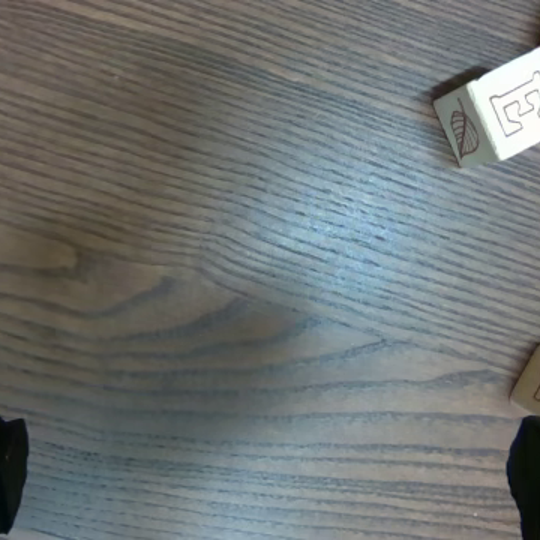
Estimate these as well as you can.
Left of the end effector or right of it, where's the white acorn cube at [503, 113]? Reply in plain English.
Right.
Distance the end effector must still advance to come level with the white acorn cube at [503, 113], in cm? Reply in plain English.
10.9 cm from the fingertips.
